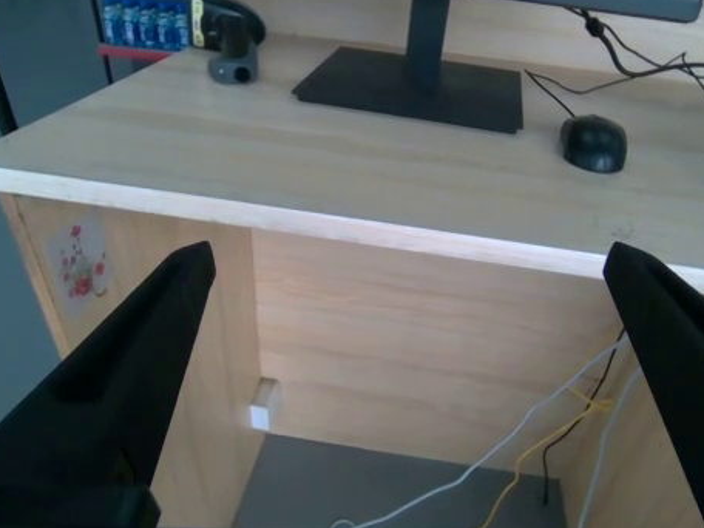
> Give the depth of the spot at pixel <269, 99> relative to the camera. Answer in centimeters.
49.6 centimeters
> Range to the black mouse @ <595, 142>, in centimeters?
41.3 centimeters
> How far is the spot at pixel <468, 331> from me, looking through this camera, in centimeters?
94.2 centimeters
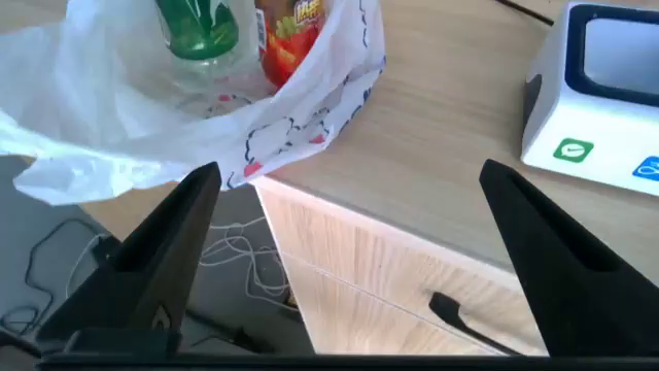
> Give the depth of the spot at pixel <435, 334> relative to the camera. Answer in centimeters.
35.5 centimeters
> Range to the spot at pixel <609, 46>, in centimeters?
21.8 centimeters
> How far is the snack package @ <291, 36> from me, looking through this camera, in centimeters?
25.8 centimeters
